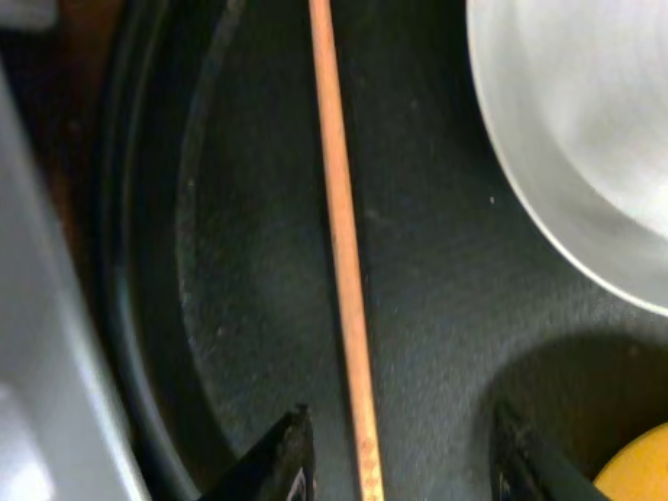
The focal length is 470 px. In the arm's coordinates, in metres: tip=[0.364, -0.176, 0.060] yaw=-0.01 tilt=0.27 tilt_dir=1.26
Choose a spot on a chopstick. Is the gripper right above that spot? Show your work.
Chopstick: pixel (344, 261)
Going straight down, the gripper lands at: (387, 324)
Gap right in the picture ≈ -0.013 m
Gap up in the picture ≈ 0.023 m
Picture right, in the arm's axes = (cos(yaw), sin(yaw)) = (cos(-0.01), sin(-0.01)) = (1.000, -0.010)
Picture up, in the arm's axes = (-sin(yaw), cos(yaw)) = (0.010, 1.000)
Move = gap right · picture right + gap up · picture up = -0.013 · (1.000, -0.010) + 0.023 · (0.010, 1.000) = (-0.013, 0.023) m
Target = tip + move = (0.364, -0.176) + (-0.013, 0.023) = (0.351, -0.153) m
Distance to move = √((-0.013)² + 0.023²) = 0.026 m
Lined up (within 0.02 m)? 0.026 ≥ 0.02, so no
